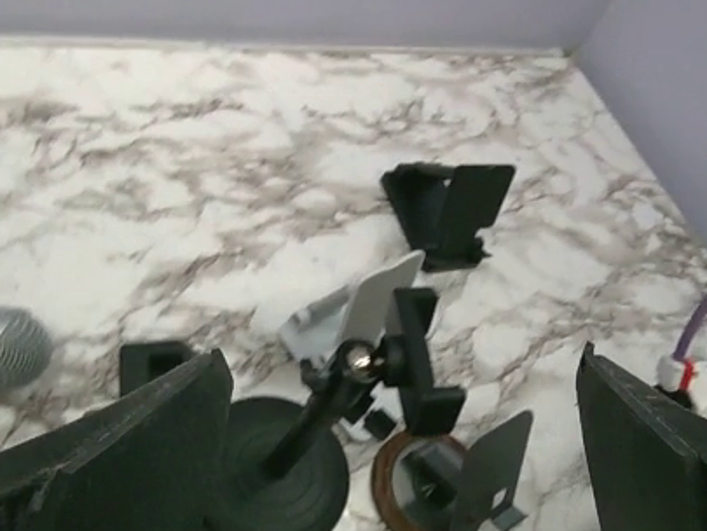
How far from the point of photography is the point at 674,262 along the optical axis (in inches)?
30.82

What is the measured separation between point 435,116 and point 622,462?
0.684 metres

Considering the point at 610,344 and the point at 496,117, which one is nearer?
the point at 610,344

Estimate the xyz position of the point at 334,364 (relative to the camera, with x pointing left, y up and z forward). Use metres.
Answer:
(0.009, -0.049, 0.339)

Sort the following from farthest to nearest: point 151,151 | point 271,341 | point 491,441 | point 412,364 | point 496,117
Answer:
point 496,117 → point 151,151 → point 271,341 → point 491,441 → point 412,364

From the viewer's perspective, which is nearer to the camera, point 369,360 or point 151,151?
point 369,360

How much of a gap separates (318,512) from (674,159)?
2.280 ft

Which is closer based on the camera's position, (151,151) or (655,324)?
(151,151)

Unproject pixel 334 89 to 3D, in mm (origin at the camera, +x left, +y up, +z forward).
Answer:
(18, 182, 725)

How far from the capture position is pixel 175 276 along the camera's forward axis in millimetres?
536

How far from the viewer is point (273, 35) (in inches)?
28.67

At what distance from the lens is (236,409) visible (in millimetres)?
478

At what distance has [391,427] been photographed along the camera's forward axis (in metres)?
0.356

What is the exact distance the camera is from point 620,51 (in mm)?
928

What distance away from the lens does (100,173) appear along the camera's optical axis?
1.849 feet

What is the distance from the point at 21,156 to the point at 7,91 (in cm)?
6.6

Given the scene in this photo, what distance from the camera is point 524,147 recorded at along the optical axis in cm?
79.7

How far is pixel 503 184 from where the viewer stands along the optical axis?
0.602 m

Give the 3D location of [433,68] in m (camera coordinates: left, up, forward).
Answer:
(-0.096, 0.233, 0.813)

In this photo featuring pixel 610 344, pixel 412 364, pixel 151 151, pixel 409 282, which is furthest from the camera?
pixel 610 344

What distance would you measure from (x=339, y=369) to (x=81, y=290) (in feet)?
0.823

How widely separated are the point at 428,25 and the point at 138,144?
0.390 metres

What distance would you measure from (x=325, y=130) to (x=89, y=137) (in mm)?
215
